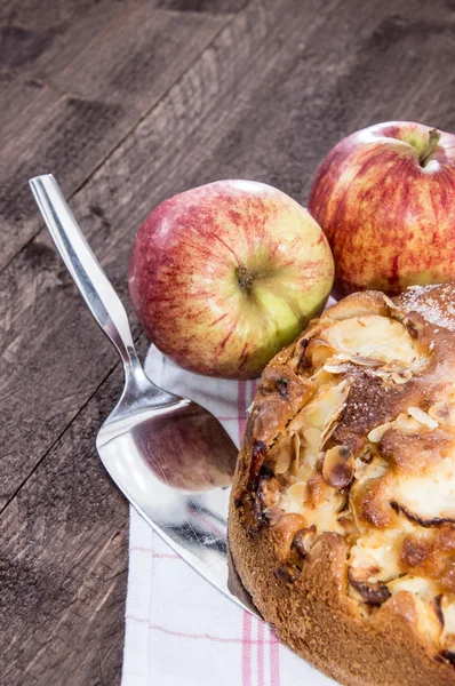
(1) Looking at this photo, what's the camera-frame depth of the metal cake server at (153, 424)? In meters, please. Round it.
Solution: around 0.53 m
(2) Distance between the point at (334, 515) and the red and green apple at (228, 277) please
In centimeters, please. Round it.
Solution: around 12 cm
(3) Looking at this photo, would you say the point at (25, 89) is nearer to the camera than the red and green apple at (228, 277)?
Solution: no
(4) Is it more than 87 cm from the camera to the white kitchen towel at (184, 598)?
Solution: no
